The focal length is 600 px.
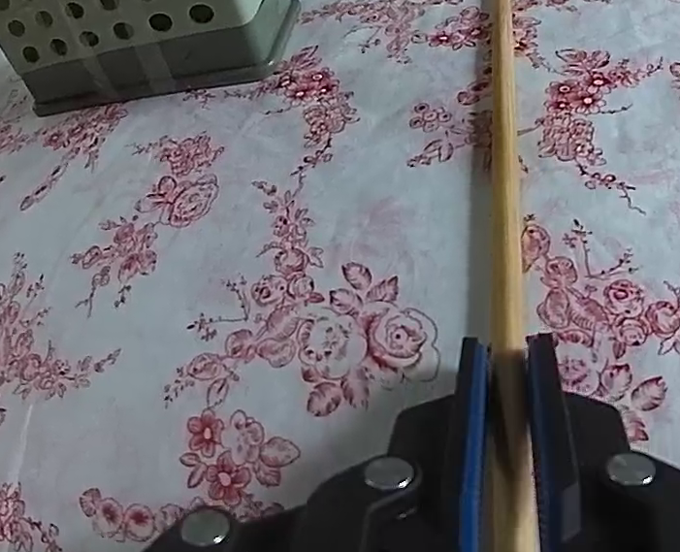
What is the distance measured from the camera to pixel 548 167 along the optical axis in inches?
6.27

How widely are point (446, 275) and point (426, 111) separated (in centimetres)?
6.4

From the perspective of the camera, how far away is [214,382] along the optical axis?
0.484 ft

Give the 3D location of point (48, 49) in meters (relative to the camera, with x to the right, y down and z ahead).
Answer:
(-0.131, -0.088, 0.220)

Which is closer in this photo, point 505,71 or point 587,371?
point 587,371

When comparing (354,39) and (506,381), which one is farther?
(354,39)

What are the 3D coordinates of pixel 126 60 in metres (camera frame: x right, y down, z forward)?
(-0.090, -0.082, 0.220)

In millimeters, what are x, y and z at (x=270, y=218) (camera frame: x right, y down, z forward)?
(-21, -16, 174)

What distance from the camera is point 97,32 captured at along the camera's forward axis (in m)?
0.209

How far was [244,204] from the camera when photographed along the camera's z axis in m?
0.180

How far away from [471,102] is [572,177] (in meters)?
0.046

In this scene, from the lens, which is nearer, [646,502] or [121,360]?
[646,502]

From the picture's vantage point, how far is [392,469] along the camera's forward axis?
0.274ft

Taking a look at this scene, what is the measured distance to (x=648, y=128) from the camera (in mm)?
158

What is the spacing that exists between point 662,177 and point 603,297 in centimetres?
4.5

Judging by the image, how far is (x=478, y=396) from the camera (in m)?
0.101

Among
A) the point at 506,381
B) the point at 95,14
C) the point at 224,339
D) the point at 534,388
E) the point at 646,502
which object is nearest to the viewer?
the point at 646,502

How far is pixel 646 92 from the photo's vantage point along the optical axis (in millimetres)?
167

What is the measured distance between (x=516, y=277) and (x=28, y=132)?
22.7cm

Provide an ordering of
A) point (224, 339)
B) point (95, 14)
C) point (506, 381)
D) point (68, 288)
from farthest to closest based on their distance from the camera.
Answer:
point (95, 14) → point (68, 288) → point (224, 339) → point (506, 381)

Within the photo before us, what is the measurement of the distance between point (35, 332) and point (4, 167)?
10.3 centimetres

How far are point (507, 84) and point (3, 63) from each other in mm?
291

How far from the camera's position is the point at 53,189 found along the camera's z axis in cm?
21.2
